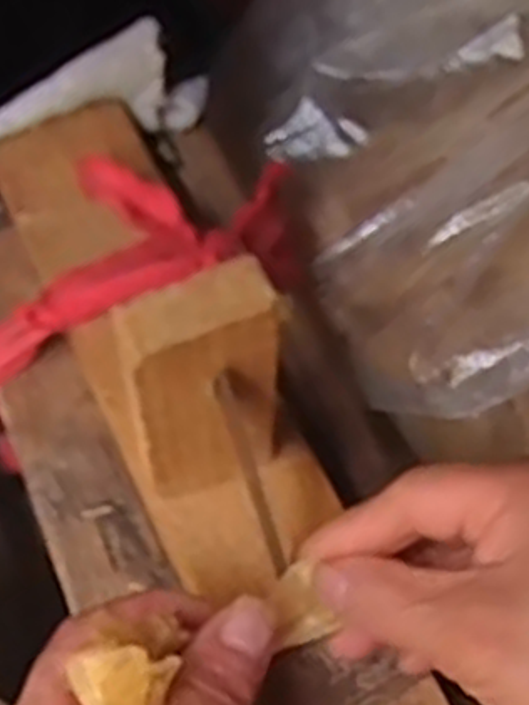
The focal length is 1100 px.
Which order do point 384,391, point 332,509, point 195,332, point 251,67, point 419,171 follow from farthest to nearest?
1. point 251,67
2. point 419,171
3. point 384,391
4. point 332,509
5. point 195,332

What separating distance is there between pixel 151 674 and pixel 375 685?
0.09 meters

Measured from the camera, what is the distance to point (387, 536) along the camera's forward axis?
0.32 metres

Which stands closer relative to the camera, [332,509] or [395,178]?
[332,509]

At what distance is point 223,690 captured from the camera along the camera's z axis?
288 mm

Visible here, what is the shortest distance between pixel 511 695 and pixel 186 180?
270 mm

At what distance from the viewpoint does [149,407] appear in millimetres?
316

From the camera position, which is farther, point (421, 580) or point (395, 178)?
point (395, 178)

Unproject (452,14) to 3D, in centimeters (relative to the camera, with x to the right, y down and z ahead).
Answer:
(8.2, -14.8, 50.8)

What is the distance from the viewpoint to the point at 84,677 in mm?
271

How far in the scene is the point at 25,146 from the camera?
0.44m

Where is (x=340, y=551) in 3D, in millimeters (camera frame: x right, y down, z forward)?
(22, 59, 324)

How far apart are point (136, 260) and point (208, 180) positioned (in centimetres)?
7.5

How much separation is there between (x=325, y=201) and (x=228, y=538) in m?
0.20

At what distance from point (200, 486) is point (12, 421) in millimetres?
87

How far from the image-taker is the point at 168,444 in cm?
33.8

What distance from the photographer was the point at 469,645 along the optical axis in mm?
280

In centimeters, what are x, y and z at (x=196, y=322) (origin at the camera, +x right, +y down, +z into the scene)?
(-1.8, -0.8, 29.3)

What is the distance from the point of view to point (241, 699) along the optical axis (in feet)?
0.95

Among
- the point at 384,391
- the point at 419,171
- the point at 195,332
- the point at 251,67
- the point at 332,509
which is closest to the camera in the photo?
the point at 195,332

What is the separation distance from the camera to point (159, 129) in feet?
1.55

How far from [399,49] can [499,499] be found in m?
0.28
